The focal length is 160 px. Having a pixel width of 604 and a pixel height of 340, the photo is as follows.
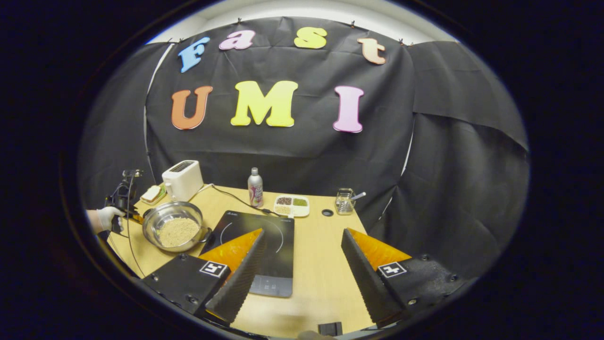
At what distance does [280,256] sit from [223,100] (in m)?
0.853

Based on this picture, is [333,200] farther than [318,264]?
Yes

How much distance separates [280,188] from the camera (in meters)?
0.861

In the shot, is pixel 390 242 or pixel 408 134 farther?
pixel 390 242

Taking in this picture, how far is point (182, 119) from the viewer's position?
67.2 cm

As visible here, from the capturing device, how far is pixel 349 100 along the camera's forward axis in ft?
2.170

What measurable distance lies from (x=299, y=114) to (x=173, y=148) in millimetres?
885

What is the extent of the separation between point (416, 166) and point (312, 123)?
24.39 inches

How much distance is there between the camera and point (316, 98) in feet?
2.216

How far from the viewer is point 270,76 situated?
2.067 feet

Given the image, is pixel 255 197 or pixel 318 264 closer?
pixel 318 264

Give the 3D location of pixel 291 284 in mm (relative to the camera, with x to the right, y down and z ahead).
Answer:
(-23, 293, 263)

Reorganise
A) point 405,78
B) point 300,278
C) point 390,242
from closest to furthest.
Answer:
point 300,278
point 405,78
point 390,242

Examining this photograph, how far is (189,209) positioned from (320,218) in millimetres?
536

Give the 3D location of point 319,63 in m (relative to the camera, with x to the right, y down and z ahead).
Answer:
(0.094, -0.672, 0.600)

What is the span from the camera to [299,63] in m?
0.605

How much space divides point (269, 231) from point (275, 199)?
0.272 metres

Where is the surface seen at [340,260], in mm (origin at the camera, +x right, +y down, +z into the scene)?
(121, 305, 386)

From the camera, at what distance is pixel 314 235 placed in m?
0.501

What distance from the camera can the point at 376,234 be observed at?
0.926 m

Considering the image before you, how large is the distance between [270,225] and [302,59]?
35.81 inches

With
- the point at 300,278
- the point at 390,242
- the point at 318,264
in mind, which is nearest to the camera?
the point at 300,278

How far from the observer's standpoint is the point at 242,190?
0.782m
